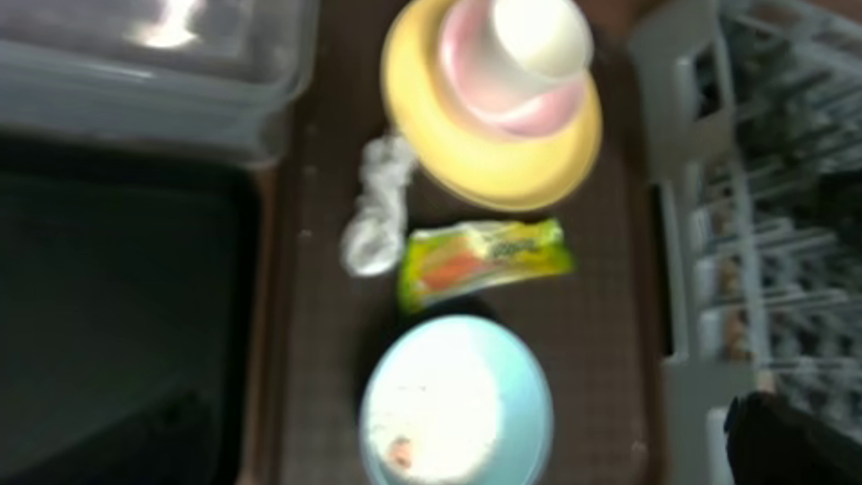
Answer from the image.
fingertips → the dark brown serving tray seen at x=580, y=315 - 375mm
TCP lateral offset to the pale pink bowl seen at x=541, y=117 - Right: 51mm
the pale pink bowl seen at x=541, y=117 forward offset from the jaw tips along the approach axis - 353mm
